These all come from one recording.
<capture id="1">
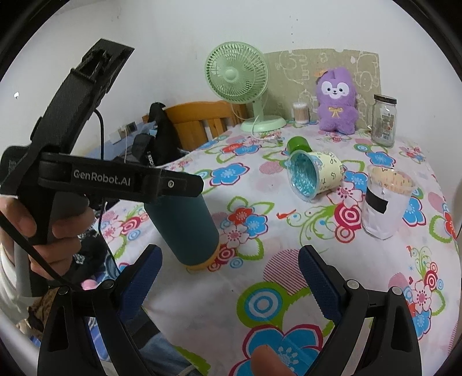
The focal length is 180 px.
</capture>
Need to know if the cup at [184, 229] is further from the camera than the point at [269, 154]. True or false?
False
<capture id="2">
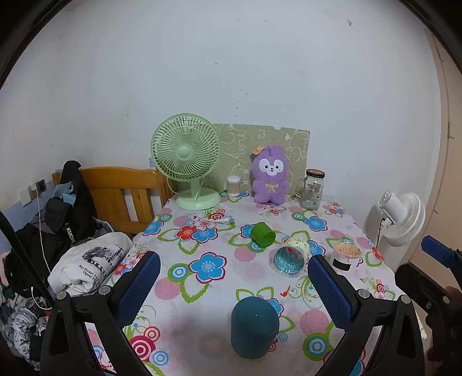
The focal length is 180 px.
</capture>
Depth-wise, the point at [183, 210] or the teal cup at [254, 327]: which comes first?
teal cup at [254, 327]
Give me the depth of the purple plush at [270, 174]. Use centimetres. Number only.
62.9
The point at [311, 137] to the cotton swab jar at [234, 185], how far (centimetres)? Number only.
37.9
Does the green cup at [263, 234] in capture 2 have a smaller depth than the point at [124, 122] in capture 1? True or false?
True
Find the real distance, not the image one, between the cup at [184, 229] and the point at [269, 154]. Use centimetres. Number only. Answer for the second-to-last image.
30.9
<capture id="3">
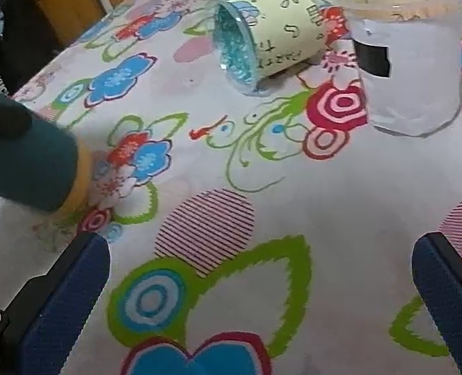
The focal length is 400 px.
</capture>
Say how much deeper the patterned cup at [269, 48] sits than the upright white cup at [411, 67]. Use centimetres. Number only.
8.2
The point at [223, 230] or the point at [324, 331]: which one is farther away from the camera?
point at [223, 230]
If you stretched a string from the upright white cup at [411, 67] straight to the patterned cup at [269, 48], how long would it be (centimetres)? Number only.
11.1
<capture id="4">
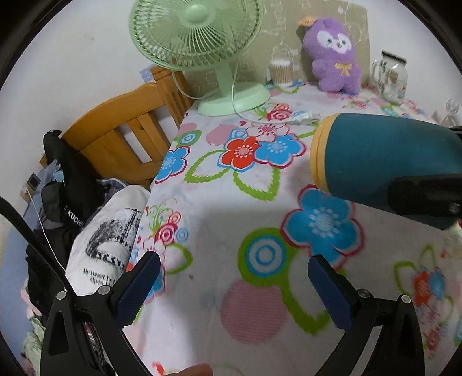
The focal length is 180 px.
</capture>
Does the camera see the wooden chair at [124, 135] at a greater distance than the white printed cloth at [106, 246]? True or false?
True
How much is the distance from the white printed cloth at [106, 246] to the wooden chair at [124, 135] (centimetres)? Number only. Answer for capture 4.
42.8
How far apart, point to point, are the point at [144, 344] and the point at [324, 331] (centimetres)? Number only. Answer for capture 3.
8.8
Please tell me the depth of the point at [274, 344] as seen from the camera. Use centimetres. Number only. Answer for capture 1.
11.8
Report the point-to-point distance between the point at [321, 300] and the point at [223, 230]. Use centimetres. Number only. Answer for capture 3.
7.0
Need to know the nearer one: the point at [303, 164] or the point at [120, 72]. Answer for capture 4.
point at [303, 164]
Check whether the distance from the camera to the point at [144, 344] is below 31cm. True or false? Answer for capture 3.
True
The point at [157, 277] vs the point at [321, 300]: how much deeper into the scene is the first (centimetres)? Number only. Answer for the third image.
4.1
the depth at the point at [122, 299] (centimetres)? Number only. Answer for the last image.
5.9
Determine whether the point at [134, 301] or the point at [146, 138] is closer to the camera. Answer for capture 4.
point at [134, 301]
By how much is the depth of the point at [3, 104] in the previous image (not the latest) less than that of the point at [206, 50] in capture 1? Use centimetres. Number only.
42.3
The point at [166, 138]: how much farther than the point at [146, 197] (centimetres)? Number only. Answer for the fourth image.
8.2
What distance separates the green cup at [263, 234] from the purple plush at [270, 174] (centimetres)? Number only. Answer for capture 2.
28.1
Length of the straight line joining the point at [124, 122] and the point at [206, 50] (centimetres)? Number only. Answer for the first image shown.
93.3
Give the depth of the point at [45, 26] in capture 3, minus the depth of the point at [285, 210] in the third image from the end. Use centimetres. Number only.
41.8
